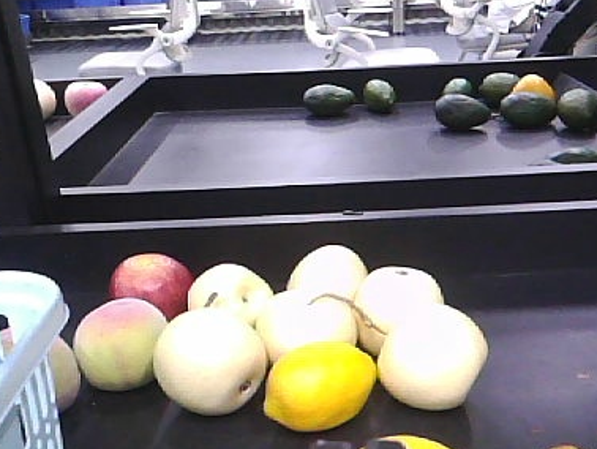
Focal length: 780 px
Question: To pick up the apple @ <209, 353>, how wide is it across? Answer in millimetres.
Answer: About 84 millimetres, judging by the image.

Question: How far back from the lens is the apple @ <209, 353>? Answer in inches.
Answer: Its depth is about 23.1 inches.

